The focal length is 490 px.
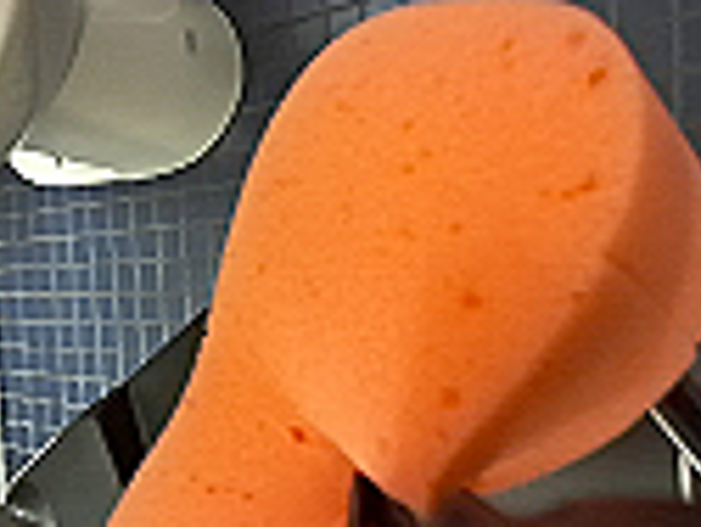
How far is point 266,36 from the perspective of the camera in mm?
670

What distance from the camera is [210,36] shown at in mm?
632

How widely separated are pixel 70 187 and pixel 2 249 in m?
0.222

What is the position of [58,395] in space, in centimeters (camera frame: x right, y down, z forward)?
(-54.3, 24.6, 86.2)

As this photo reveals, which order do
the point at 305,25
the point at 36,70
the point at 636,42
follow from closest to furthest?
the point at 36,70, the point at 636,42, the point at 305,25

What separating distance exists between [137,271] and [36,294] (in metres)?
0.256

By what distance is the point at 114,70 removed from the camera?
530 millimetres

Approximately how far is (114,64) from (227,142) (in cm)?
19.8

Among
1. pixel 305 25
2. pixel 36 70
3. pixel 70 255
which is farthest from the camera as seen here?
pixel 70 255

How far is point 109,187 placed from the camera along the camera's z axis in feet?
2.559

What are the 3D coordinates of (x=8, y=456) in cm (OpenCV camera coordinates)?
(-69.2, 39.3, 92.5)

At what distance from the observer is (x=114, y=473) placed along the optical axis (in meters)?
0.462

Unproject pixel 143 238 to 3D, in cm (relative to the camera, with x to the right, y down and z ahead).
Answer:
(-33.5, -4.1, 76.4)

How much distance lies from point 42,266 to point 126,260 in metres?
0.208

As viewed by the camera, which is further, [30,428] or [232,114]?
[30,428]

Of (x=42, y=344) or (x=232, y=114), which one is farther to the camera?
(x=42, y=344)

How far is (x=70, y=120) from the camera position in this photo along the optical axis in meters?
0.533

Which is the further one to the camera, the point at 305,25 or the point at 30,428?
the point at 30,428

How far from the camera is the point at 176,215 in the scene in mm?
738

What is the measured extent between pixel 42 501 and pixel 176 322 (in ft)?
1.002

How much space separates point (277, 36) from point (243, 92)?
8.8 cm

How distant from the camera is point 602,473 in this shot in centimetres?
28.0

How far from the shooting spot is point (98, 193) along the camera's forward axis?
0.791m
